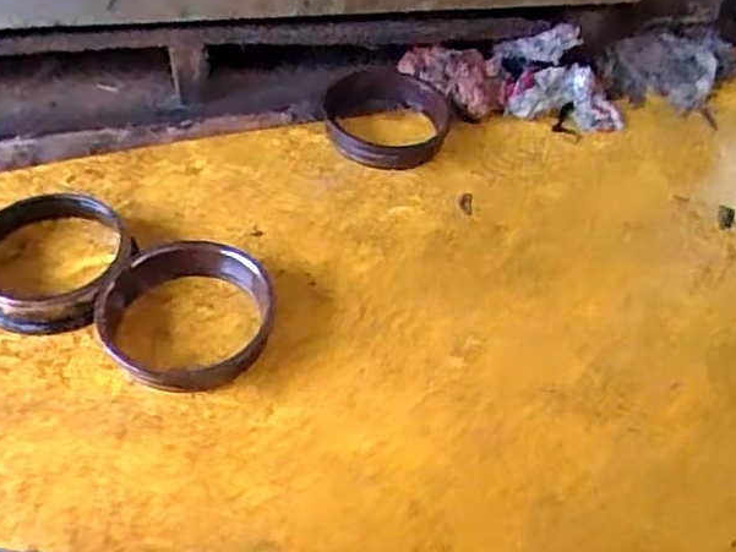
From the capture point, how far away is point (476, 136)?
1.019m

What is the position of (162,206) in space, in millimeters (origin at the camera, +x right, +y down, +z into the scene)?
(-230, -78, 861)

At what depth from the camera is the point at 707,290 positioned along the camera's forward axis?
34.51 inches

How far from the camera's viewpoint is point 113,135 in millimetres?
939

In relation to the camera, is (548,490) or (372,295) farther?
(372,295)

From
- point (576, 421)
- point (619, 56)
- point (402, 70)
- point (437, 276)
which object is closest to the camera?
point (576, 421)

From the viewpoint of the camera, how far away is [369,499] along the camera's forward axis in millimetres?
679

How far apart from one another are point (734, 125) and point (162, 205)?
0.793m

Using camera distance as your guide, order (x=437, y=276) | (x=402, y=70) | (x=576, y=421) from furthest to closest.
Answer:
1. (x=402, y=70)
2. (x=437, y=276)
3. (x=576, y=421)

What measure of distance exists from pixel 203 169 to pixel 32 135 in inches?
8.26

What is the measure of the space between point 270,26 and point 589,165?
0.440 metres

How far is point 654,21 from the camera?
3.713 ft

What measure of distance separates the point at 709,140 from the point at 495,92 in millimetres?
315

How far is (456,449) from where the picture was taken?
28.36 inches

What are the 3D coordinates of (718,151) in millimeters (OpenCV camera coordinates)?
(482, -172, 1044)

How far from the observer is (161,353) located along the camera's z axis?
2.548 feet

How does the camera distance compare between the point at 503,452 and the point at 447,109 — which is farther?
the point at 447,109

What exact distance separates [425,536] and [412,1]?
2.183 ft

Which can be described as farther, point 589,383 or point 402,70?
point 402,70

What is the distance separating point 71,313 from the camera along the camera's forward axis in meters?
0.747

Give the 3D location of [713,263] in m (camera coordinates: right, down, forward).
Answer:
(0.410, -0.015, 0.901)

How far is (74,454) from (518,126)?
683mm

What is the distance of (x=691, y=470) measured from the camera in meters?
0.734
